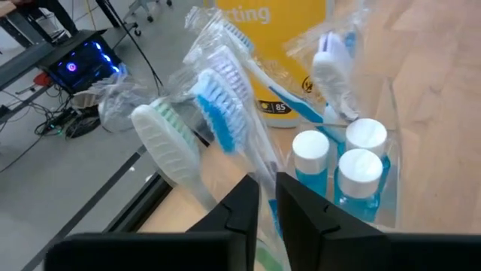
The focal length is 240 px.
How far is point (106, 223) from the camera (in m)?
1.328
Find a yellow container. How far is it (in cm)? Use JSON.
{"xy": [271, 21], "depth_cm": 18.6}
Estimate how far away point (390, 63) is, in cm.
30.3
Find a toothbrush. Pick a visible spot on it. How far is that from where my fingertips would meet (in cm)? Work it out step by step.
Where the fingertips would meet: pixel (265, 180), depth: about 11.0 cm
Toothbrush: pixel (167, 138), depth: about 7.1 cm
Ahead = object depth - fingertip depth = 7.1 - 11.0 = -3.9 cm
Right of the fingertips: about -3.2 cm
Down from the fingertips: about -1.9 cm
Distance = sqrt(ahead^2 + right^2 + down^2) = sqrt((-3.9)^2 + (-3.2)^2 + (-1.9)^2) = 5.4 cm
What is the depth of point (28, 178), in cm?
176.3
